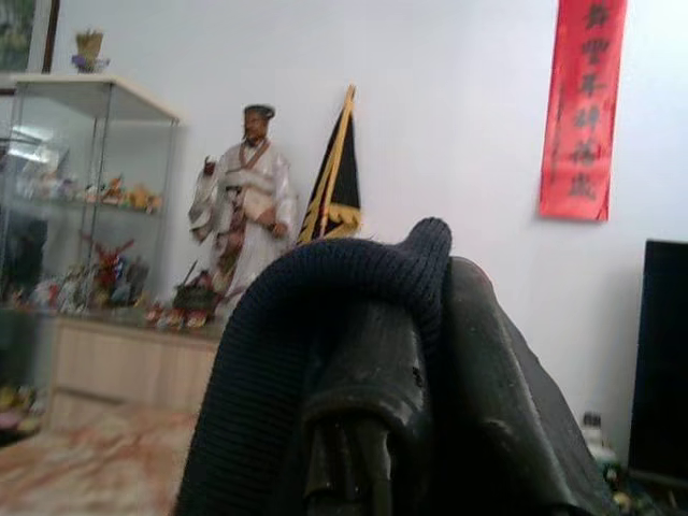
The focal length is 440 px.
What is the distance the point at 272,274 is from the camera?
7.8 centimetres

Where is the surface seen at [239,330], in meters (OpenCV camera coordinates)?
(-0.020, 0.015, 0.080)

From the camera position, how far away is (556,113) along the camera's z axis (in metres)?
1.361

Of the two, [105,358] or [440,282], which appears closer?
[440,282]

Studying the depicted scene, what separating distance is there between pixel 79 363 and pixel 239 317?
1109 millimetres

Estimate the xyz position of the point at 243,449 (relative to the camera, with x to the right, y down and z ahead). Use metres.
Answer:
(-0.018, 0.036, 0.077)

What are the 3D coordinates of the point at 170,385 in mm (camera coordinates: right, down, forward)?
(-384, 294, 942)

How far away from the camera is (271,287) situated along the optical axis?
77 mm

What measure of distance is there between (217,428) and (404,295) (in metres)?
0.043

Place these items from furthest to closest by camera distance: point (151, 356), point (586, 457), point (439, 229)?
point (151, 356) > point (439, 229) > point (586, 457)

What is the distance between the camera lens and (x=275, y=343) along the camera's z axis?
78 mm

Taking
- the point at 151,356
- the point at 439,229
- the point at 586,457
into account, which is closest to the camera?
the point at 586,457

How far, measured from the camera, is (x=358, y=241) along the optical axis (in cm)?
7.3

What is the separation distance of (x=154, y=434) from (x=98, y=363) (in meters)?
0.238

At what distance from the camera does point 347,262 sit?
7.0 centimetres

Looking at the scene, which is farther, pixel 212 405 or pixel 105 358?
pixel 105 358

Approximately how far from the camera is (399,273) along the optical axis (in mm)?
68

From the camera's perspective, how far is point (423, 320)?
69mm

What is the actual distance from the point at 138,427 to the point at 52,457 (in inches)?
6.54

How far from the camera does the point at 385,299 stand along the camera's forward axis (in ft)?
0.227

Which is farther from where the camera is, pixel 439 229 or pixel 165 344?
pixel 165 344
